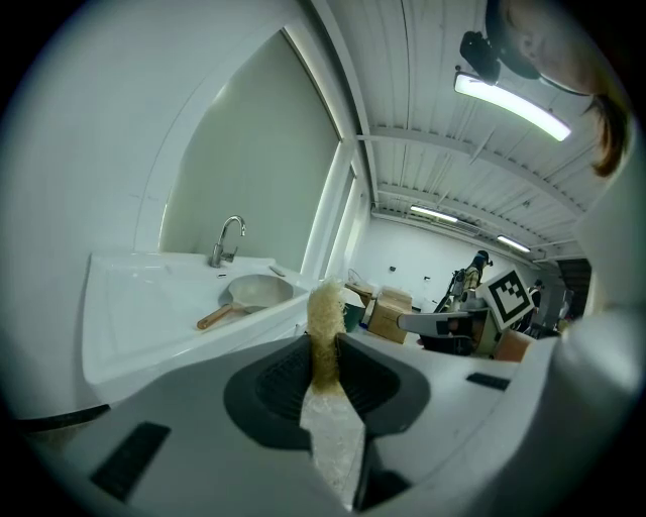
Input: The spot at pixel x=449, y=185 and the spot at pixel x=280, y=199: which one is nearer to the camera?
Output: I'd say the spot at pixel x=280, y=199.
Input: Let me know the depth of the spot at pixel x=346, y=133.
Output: The spot at pixel x=346, y=133 sits about 1.69m away.
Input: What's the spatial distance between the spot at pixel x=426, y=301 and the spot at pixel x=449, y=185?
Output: Approximately 3.12m.
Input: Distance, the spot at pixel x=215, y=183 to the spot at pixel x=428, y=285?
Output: Straight line: 5.14m.
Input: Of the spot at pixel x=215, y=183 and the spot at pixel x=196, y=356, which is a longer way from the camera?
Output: My answer is the spot at pixel x=215, y=183.
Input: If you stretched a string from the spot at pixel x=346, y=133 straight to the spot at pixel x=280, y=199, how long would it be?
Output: Best guess: 1.46m.
